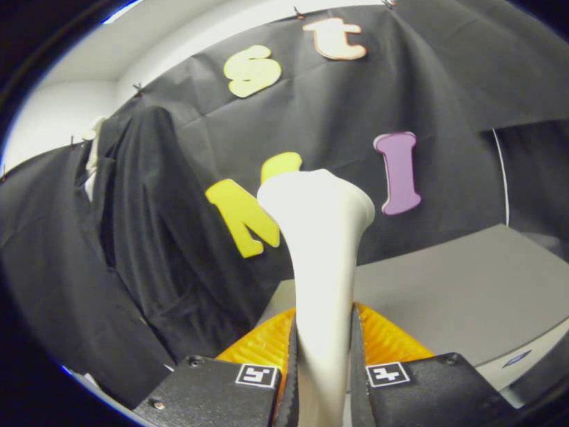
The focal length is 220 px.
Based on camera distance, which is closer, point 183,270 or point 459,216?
point 183,270

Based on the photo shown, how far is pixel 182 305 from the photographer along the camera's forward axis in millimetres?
301

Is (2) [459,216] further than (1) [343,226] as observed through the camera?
Yes

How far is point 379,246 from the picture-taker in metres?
0.720

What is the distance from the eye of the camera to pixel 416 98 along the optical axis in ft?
1.746

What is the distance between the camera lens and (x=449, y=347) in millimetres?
134

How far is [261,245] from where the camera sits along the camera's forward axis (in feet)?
2.517

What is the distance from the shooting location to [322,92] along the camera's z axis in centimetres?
60.1

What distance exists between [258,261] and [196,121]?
0.646m

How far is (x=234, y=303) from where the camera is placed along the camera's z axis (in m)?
0.352

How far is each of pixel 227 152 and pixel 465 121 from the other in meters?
0.788

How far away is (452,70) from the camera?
368mm

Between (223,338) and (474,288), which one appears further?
(223,338)

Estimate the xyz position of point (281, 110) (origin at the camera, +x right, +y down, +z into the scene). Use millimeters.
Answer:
(-24, -380, 649)

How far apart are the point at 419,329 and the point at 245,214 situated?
64.4 cm

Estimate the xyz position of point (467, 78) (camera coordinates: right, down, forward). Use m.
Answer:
(0.476, -0.452, 0.334)

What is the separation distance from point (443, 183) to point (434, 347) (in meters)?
0.641
